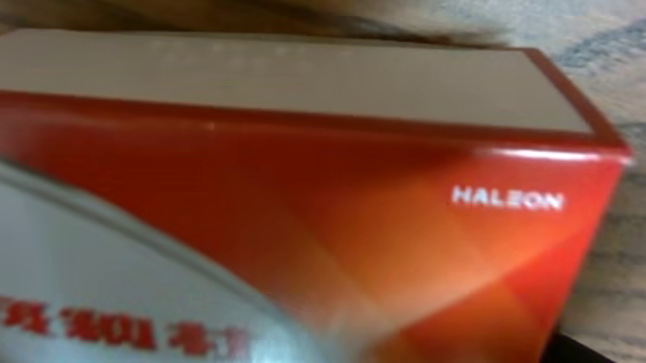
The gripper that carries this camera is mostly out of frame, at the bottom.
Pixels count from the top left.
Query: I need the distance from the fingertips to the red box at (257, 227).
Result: 5 centimeters
